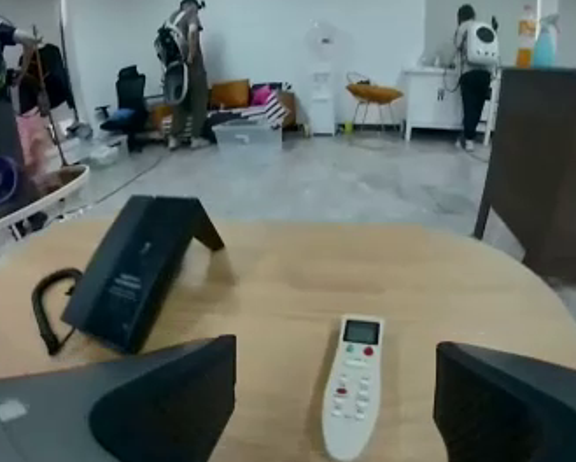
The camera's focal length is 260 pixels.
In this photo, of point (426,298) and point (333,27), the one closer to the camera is point (426,298).
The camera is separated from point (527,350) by 18 cm.
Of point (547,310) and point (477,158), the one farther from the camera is point (477,158).
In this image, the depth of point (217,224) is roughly 46 cm.
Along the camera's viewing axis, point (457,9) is 202 cm out.
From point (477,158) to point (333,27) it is 218 cm.
